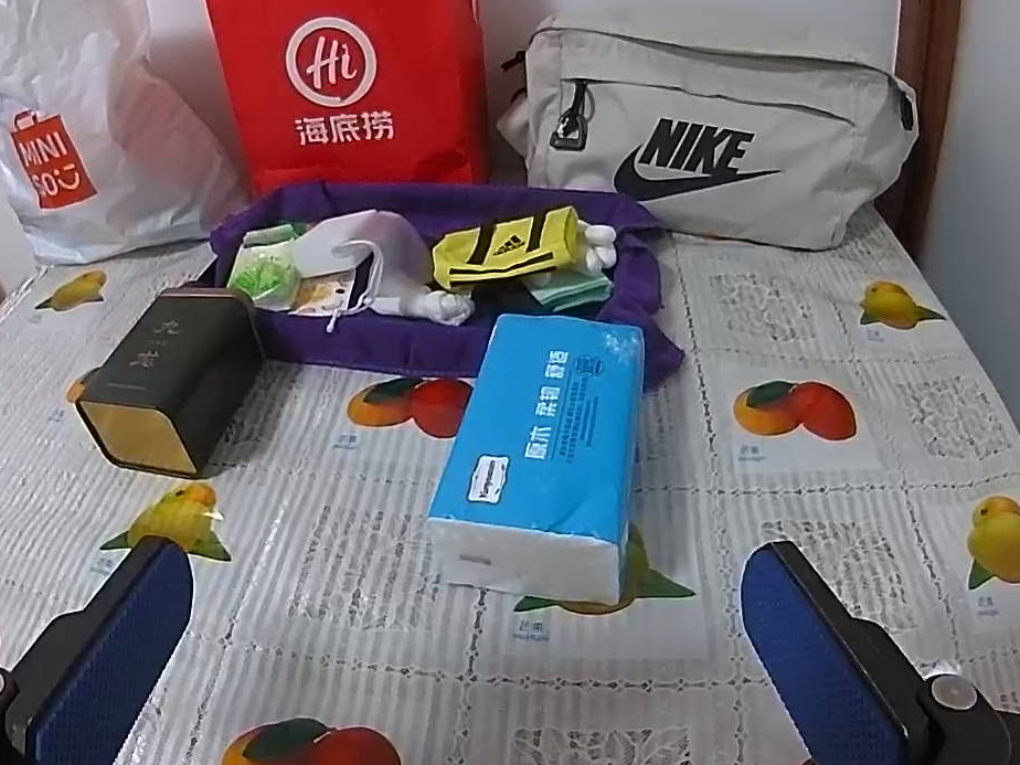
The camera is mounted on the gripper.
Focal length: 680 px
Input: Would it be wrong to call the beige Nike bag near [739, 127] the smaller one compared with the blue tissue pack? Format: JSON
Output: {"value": "yes"}
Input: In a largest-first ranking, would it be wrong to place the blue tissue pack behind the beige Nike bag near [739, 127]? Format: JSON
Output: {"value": "no"}
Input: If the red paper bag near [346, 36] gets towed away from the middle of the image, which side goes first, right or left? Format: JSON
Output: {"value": "left"}
